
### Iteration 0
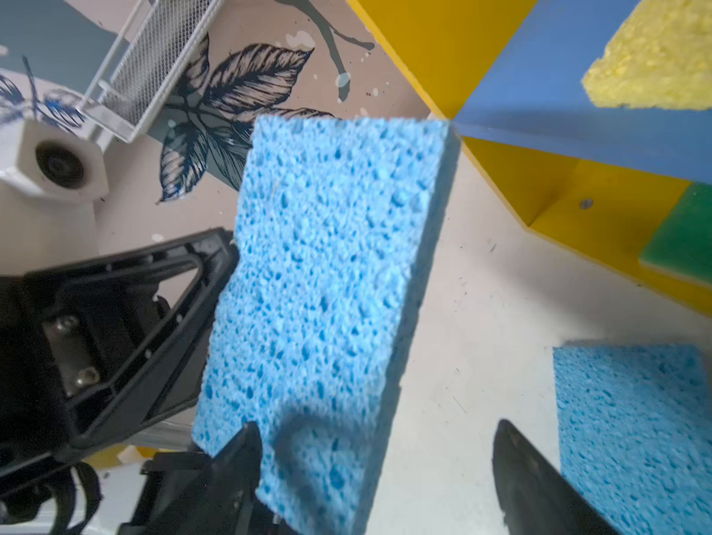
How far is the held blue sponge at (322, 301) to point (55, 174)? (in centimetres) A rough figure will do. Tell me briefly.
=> Close to 15 centimetres.
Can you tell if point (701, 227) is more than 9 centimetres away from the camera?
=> Yes.

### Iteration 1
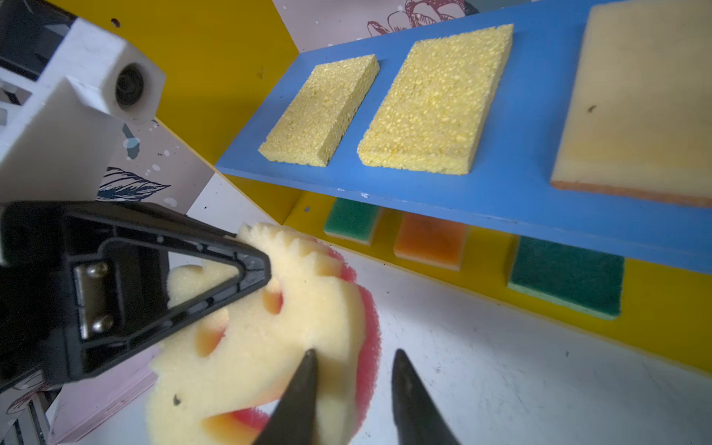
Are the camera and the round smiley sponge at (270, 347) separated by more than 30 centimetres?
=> No.
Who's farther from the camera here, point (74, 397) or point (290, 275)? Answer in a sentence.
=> The more distant is point (74, 397).
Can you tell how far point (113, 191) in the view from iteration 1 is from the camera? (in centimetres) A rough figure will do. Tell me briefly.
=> 50 centimetres, roughly.

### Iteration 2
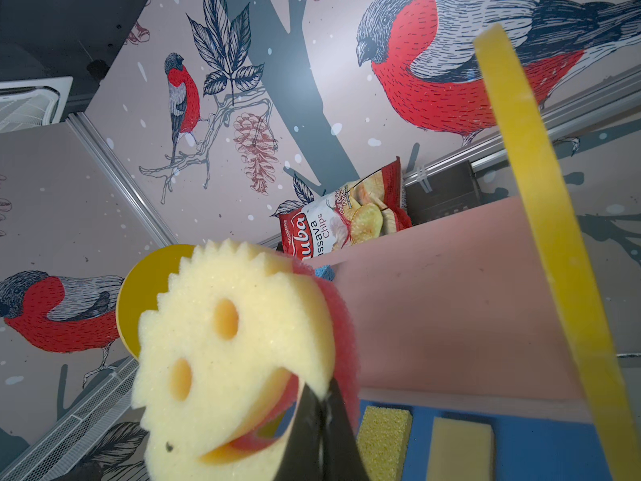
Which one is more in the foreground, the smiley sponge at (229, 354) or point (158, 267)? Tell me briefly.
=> the smiley sponge at (229, 354)
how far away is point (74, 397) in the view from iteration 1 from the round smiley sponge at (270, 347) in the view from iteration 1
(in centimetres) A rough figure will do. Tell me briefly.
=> Roughly 49 centimetres in a straight line.

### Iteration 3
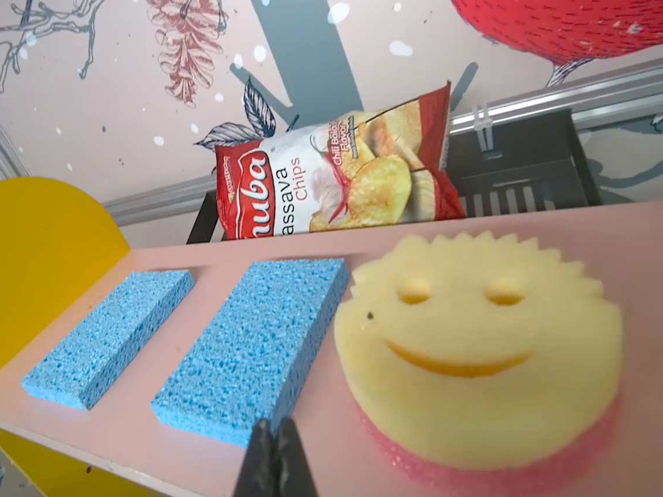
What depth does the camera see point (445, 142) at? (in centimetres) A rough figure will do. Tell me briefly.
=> About 38 centimetres from the camera.
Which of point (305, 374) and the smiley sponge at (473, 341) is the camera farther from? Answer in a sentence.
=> Point (305, 374) is more distant.
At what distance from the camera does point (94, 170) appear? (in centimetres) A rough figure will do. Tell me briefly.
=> Looks like 61 centimetres.
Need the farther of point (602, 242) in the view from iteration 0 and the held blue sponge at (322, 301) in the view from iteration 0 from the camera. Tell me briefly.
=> point (602, 242) in the view from iteration 0
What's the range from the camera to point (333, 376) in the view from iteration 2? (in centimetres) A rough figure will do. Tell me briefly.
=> Maybe 9 centimetres.
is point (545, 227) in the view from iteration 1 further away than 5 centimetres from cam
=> Yes.
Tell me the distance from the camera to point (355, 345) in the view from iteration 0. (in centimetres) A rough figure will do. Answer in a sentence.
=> I'd estimate 9 centimetres.
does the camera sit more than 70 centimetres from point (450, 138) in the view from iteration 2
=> No.
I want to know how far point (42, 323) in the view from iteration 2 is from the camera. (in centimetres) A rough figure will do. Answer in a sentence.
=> That's 60 centimetres.
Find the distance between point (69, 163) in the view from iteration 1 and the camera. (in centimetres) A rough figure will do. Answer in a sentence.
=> Point (69, 163) in the view from iteration 1 sits about 11 centimetres away.
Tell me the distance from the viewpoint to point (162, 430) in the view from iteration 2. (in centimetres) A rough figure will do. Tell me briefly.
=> Maybe 11 centimetres.
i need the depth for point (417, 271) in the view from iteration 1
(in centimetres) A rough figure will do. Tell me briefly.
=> Around 28 centimetres.
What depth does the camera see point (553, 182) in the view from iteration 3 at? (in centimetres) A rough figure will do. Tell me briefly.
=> Roughly 39 centimetres.
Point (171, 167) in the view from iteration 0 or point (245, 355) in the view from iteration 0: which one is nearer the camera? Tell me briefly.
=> point (245, 355) in the view from iteration 0
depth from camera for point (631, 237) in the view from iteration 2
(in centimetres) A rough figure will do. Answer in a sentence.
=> Point (631, 237) in the view from iteration 2 sits about 40 centimetres away.
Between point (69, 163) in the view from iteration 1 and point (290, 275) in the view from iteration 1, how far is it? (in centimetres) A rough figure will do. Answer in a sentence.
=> The distance is about 11 centimetres.
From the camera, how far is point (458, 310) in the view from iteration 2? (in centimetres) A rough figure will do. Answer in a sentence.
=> The depth is 18 centimetres.
